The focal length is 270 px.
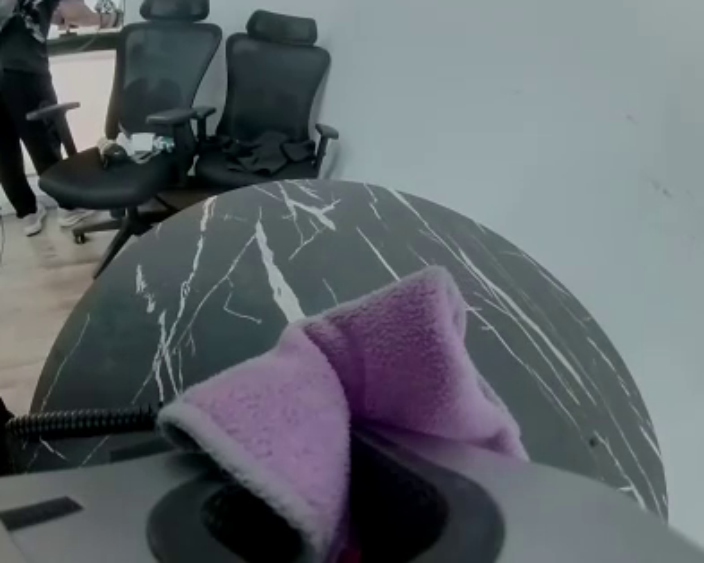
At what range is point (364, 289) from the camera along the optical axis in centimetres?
29.4

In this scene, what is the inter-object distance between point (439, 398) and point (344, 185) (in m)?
0.449

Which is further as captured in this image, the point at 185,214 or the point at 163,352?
the point at 185,214

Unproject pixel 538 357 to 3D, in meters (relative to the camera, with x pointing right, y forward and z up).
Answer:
(0.240, 0.307, -0.095)

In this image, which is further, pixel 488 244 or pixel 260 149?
pixel 260 149

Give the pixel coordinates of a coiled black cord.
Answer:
(72, 422)

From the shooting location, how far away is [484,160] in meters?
0.649

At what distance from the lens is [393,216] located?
44.9 cm

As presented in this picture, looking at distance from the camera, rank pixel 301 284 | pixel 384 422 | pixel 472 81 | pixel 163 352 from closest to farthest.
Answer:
pixel 384 422 < pixel 163 352 < pixel 301 284 < pixel 472 81

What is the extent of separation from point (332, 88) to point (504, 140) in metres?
0.989

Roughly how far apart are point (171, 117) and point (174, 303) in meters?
0.799

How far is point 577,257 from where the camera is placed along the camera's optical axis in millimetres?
492

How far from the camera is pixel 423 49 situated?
0.732 metres

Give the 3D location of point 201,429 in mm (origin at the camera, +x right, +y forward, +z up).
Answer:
(-39, 59, -39)

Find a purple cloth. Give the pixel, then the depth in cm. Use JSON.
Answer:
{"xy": [366, 372], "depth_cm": 9.6}

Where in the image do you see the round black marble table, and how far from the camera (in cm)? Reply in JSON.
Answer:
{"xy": [231, 284], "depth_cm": 24.0}

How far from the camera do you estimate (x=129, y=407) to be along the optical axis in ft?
0.418

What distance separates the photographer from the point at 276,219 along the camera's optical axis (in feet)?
1.113

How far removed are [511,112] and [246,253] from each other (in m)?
0.697

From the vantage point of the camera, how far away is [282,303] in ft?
0.801
